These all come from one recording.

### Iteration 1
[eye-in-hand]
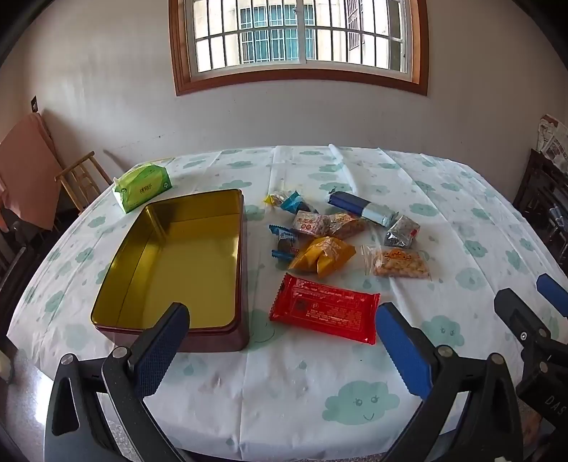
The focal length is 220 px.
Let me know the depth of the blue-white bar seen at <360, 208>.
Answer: Roughly 33.1 centimeters.

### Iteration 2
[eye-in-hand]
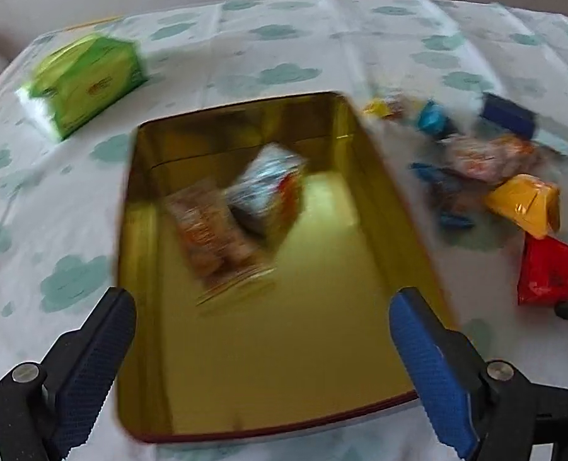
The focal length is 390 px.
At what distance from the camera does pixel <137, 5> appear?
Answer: Approximately 109.6 centimeters.

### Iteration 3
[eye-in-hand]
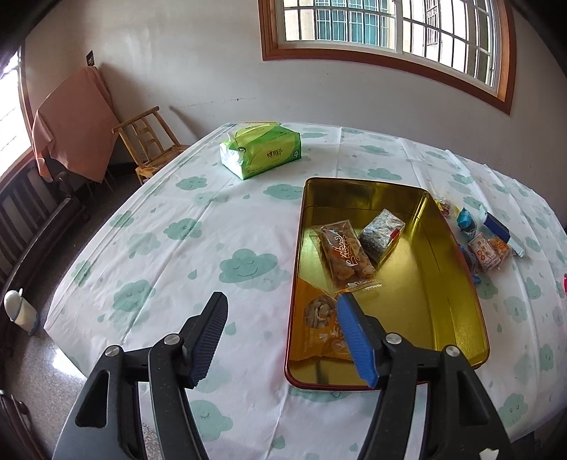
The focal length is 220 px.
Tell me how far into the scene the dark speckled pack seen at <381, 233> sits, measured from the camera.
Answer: The dark speckled pack seen at <381, 233> sits about 22.5 centimeters away.
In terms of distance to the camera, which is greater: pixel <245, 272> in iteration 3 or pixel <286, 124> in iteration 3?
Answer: Pixel <286, 124> in iteration 3 sits farther back.
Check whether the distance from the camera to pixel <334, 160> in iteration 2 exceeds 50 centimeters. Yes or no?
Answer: No
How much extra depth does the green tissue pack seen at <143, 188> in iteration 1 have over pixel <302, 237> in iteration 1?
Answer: About 12.3 centimeters further away.
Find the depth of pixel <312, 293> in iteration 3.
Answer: Roughly 17.7 centimeters.
